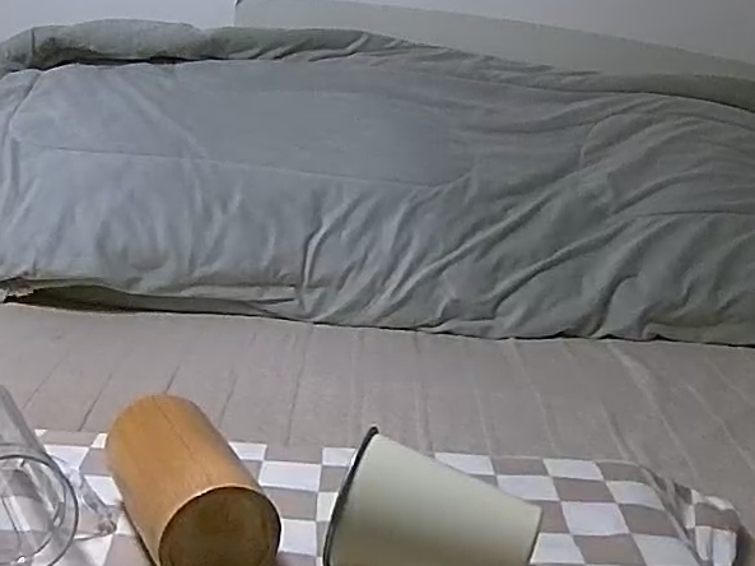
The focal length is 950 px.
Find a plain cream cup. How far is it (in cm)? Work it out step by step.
Position in the image: (434, 519)
Edges: (337, 497), (535, 546)
Span in pixels = sqrt((535 - 337)^2 + (546 - 497)^2) = 204 px
Physical span ≈ 10.6 cm
Distance from the camera = focal length * physical span / span in pixels = 950 * 10.6 / 204 = 49.4 cm
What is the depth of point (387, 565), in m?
0.497
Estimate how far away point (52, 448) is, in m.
0.640
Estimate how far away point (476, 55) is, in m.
1.456
